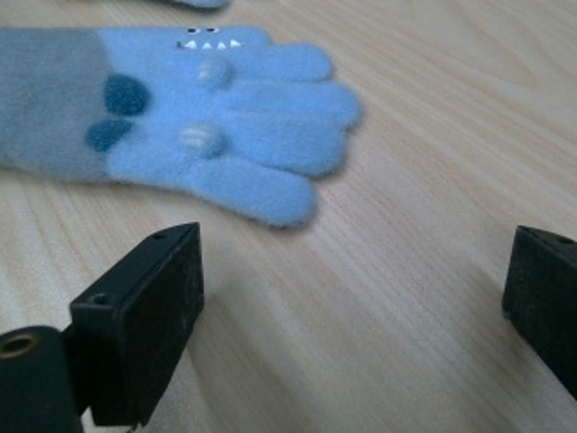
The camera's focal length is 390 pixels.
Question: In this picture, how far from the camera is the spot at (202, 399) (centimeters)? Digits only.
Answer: 9.3

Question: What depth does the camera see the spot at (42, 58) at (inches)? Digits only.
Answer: 5.2

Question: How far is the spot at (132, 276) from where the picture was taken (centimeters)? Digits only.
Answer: 6.7

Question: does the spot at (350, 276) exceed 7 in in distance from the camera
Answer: no

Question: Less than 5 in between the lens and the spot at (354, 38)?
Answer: no

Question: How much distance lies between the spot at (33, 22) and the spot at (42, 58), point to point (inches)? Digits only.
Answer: 2.0

